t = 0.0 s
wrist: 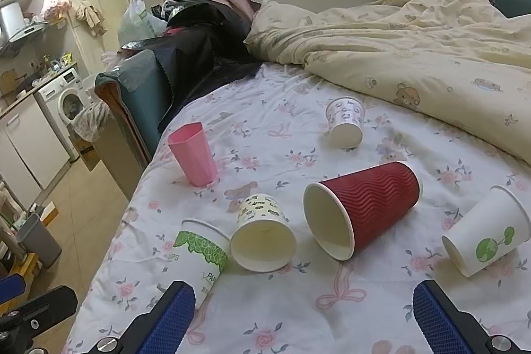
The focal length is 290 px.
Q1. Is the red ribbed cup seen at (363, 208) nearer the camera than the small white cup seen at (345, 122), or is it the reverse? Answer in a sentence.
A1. Of the small white cup seen at (345, 122) and the red ribbed cup seen at (363, 208), the one nearer the lens is the red ribbed cup.

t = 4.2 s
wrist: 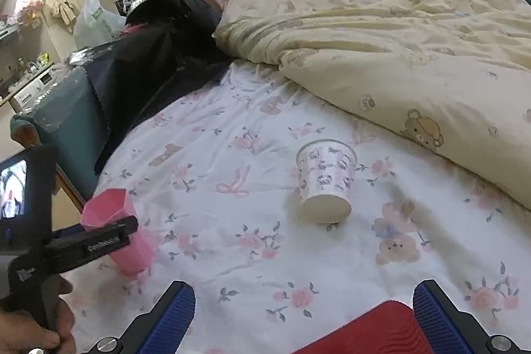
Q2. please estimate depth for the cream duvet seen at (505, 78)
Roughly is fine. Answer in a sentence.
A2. The distance from the camera to the cream duvet seen at (505, 78) is 300 millimeters.

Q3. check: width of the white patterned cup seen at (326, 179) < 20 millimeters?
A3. no

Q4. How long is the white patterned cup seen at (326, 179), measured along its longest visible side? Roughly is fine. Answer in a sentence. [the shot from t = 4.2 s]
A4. The physical length of the white patterned cup seen at (326, 179) comes to roughly 90 millimeters.

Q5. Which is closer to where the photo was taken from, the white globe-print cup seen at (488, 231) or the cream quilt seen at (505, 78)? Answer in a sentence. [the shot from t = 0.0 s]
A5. Between the white globe-print cup seen at (488, 231) and the cream quilt seen at (505, 78), the one that comes first in depth is the white globe-print cup.

